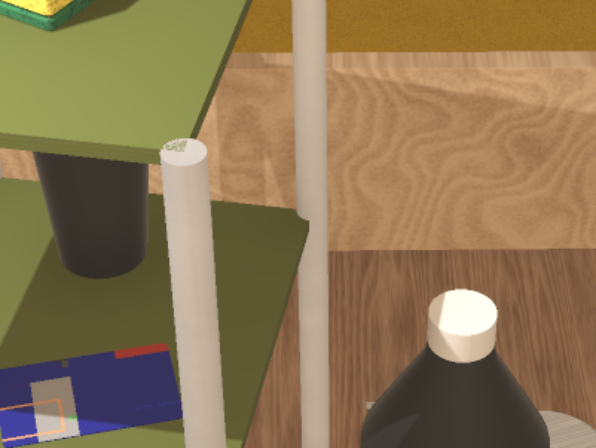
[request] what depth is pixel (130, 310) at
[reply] It's roughly 87.2 centimeters from the lens.
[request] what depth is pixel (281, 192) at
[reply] It's roughly 129.4 centimeters from the lens.
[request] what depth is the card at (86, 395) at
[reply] It's roughly 82.3 centimeters from the lens.
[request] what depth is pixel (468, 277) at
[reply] It's roughly 122.4 centimeters from the lens.
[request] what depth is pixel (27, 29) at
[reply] It's roughly 68.4 centimeters from the lens.
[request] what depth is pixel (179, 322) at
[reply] It's roughly 66.2 centimeters from the lens.
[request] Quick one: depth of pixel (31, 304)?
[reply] Approximately 87.7 centimeters.
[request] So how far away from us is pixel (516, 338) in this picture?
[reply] Somewhere near 117.3 centimeters.
